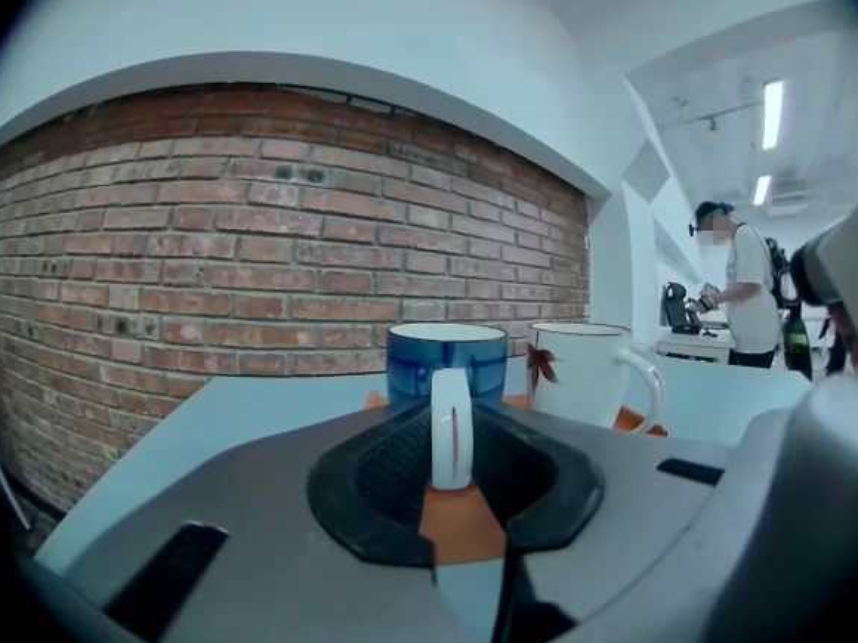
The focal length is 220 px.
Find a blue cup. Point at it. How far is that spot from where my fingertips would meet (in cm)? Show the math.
Where the fingertips would meet: pixel (460, 396), depth ≈ 11.0 cm
Blue cup: pixel (446, 358), depth ≈ 11.0 cm
Ahead = object depth - fingertip depth = 11.0 - 11.0 = 0.0 cm
Right of the fingertips ≈ -0.8 cm
Down from the fingertips ≈ -2.1 cm
Total distance = √(ahead² + right² + down²) = √(0.0² + (-0.8)² + (-2.1)²) = 2.2 cm
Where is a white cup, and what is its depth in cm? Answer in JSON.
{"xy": [582, 371], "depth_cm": 12.1}
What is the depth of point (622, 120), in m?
0.699
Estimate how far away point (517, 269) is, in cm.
68.3
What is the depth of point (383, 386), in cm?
41.8
